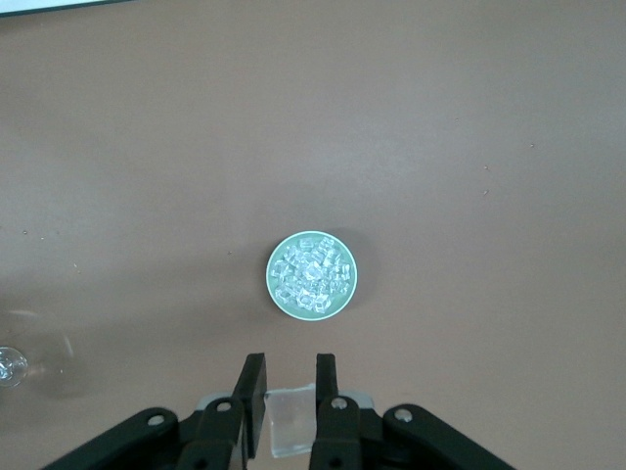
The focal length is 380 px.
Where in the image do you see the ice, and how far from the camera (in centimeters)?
[313, 275], 57.2 centimeters

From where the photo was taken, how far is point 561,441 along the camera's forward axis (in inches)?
25.29

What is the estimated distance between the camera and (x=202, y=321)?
61.7 cm

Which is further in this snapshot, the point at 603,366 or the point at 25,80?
the point at 603,366

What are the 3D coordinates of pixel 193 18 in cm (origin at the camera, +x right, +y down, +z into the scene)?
(-18.6, -33.3, 57.2)

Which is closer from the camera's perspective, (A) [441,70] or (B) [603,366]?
(A) [441,70]

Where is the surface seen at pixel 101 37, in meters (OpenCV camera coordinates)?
(-0.328, -0.304, 0.574)

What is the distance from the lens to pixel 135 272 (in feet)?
1.997

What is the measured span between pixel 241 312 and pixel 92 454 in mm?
531

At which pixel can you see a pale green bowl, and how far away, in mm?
[276,299], 563 mm

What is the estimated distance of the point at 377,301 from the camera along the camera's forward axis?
61.6cm

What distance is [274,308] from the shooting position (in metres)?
0.616

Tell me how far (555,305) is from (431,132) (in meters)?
0.351

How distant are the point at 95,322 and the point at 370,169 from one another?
1.675 ft

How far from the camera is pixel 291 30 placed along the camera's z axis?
575 mm

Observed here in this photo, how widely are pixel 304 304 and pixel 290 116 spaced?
0.290 m

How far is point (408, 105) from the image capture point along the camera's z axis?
58.7 centimetres

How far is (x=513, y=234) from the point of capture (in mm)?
608
